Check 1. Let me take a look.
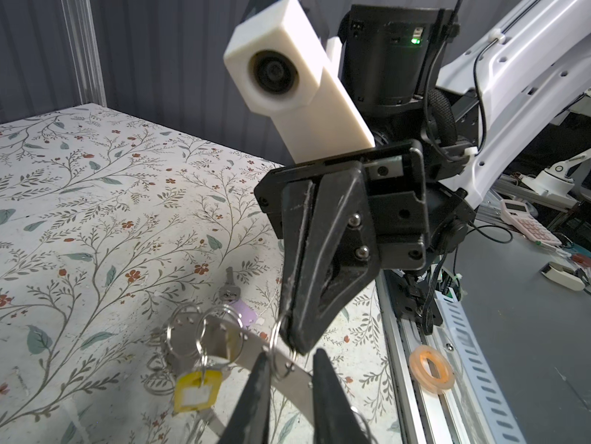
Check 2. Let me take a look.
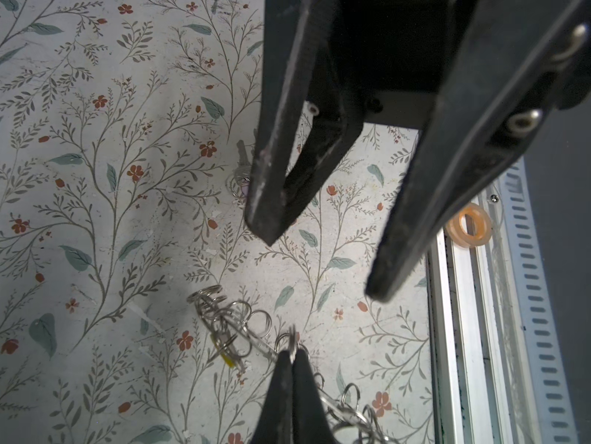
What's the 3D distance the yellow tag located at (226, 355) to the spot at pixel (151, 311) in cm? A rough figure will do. 8
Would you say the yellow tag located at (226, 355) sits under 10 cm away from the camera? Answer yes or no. no
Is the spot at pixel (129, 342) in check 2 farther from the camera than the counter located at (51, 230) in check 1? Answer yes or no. no
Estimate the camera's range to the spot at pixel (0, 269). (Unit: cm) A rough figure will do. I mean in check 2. 21
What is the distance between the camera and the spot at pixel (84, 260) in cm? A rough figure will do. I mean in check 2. 23
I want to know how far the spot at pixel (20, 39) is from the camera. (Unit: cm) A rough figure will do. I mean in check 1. 47
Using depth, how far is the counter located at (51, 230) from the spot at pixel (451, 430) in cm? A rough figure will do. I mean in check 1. 50
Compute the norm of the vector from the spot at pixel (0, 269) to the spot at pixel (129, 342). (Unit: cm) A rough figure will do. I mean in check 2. 13
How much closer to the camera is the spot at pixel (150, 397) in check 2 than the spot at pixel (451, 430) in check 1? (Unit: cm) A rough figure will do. 5
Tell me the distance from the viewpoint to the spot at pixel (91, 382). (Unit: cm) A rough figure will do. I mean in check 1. 21
